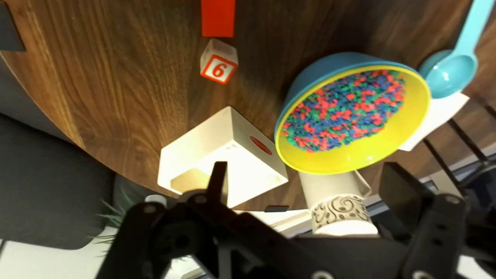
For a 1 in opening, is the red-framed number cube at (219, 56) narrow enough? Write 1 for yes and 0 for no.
0

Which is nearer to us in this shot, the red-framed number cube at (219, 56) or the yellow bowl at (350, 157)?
The red-framed number cube

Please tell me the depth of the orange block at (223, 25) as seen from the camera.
28.9 cm

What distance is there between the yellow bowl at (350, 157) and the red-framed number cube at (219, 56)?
23.6 cm

